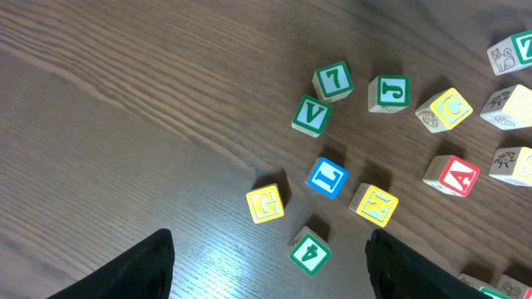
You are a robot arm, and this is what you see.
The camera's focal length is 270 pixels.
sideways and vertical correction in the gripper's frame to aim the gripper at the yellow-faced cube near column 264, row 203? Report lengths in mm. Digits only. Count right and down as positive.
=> [-2, 85]
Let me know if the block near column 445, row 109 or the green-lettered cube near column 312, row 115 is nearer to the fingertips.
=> green-lettered cube
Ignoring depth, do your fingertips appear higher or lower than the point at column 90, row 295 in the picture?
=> higher
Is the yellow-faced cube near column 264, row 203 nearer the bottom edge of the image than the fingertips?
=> no
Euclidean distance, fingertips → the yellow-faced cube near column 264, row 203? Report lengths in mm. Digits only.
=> 161
